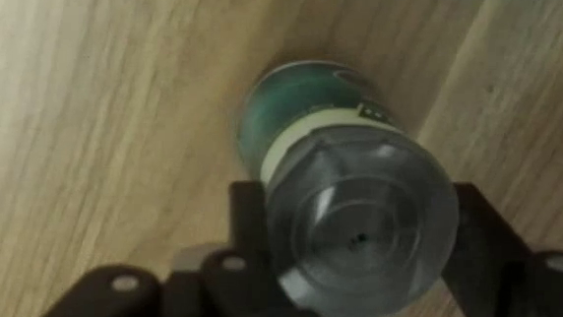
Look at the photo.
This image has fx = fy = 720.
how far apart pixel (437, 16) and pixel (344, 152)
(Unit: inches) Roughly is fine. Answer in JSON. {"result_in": 3}
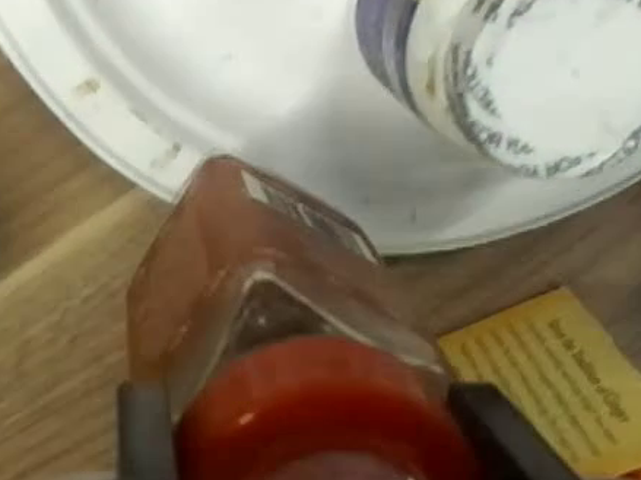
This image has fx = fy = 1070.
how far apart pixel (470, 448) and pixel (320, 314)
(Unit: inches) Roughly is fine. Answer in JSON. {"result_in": 1}
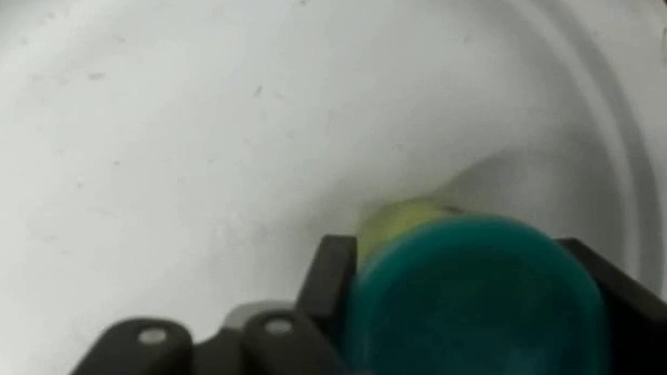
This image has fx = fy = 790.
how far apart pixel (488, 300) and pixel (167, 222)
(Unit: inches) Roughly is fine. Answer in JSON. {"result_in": 3}
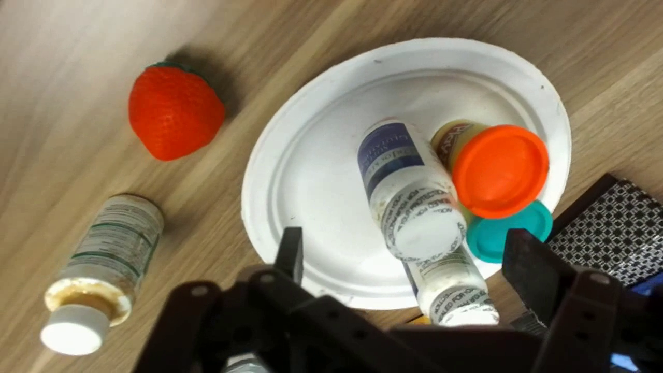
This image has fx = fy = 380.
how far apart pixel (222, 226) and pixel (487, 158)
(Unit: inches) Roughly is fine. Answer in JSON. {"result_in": 7}
